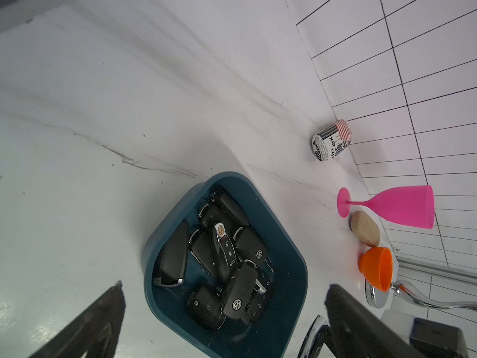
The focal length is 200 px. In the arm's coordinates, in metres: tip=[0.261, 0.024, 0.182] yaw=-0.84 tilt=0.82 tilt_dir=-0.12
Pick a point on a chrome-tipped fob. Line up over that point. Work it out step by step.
Chrome-tipped fob: pixel (222, 245)
Spot straight below the gripper: (128, 232)
Error right in the image ≈ 0.102 m
Error up in the image ≈ -0.022 m
Image right, in the arm's axes = (cos(yaw), sin(yaw)) = (cos(-0.84), sin(-0.84)) = (0.667, -0.745)
Image up, in the arm's axes = (-sin(yaw), cos(yaw)) = (0.745, 0.667)
Move = error right * image right + error up * image up = 0.102 * (0.667, -0.745) + (-0.022) * (0.745, 0.667) = (0.052, -0.091) m
Goal = tip + move = (0.261, 0.024) + (0.052, -0.091) = (0.313, -0.067) m
Length of the move = sqrt(0.052^2 + (-0.091)^2) = 0.105 m
Lined up already (within 0.02 m)? 0.105 >= 0.02, so no
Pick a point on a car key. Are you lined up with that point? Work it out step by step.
Car key: pixel (204, 303)
Spot straight below the gripper: (128, 232)
Error right in the image ≈ 0.088 m
Error up in the image ≈ -0.094 m
Image right, in the arm's axes = (cos(yaw), sin(yaw)) = (cos(-0.84), sin(-0.84)) = (0.667, -0.745)
Image up, in the arm's axes = (-sin(yaw), cos(yaw)) = (0.745, 0.667)
Move = error right * image right + error up * image up = 0.088 * (0.667, -0.745) + (-0.094) * (0.745, 0.667) = (-0.011, -0.128) m
Goal = tip + move = (0.261, 0.024) + (-0.011, -0.128) = (0.250, -0.104) m
Length of the move = sqrt((-0.011)^2 + (-0.128)^2) = 0.128 m
Lined up (within 0.02 m)? 0.128 >= 0.02, so no
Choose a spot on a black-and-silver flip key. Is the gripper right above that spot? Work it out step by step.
Black-and-silver flip key: pixel (222, 198)
Spot straight below the gripper: (128, 232)
Error right in the image ≈ 0.109 m
Error up in the image ≈ 0.034 m
Image right, in the arm's axes = (cos(yaw), sin(yaw)) = (cos(-0.84), sin(-0.84)) = (0.667, -0.745)
Image up, in the arm's axes = (-sin(yaw), cos(yaw)) = (0.745, 0.667)
Move = error right * image right + error up * image up = 0.109 * (0.667, -0.745) + 0.034 * (0.745, 0.667) = (0.098, -0.059) m
Goal = tip + move = (0.261, 0.024) + (0.098, -0.059) = (0.359, -0.035) m
Length of the move = sqrt(0.098^2 + (-0.059)^2) = 0.114 m
Lined up (within 0.02 m)? 0.114 >= 0.02, so no
